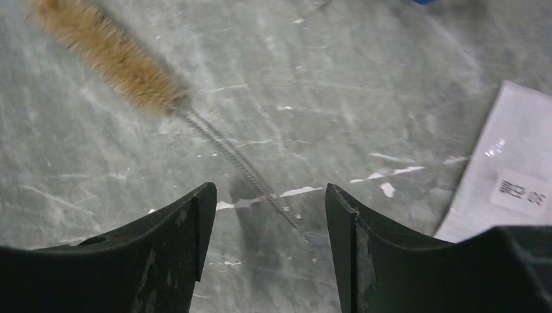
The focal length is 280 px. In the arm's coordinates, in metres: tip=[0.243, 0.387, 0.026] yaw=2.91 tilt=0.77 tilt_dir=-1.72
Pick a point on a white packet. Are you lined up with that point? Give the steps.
White packet: at (508, 177)
Going straight down, the gripper lands at: (273, 184)
Offset right in the picture ≈ 0.129 m
Offset up in the picture ≈ 0.006 m
Picture right, in the arm's axes = (cos(yaw), sin(yaw)) = (cos(2.91), sin(2.91)) = (-0.973, 0.230)
Picture up, in the arm's axes = (-sin(yaw), cos(yaw)) = (-0.230, -0.973)
Move = offset right · picture right + offset up · picture up = 0.129 · (-0.973, 0.230) + 0.006 · (-0.230, -0.973) = (-0.127, 0.024) m
Goal = tip + move = (0.243, 0.387) + (-0.127, 0.024) = (0.116, 0.411) m
Length of the move = √((-0.127)² + 0.024²) = 0.129 m
Lined up (within 0.02 m)? 0.129 ≥ 0.02, so no
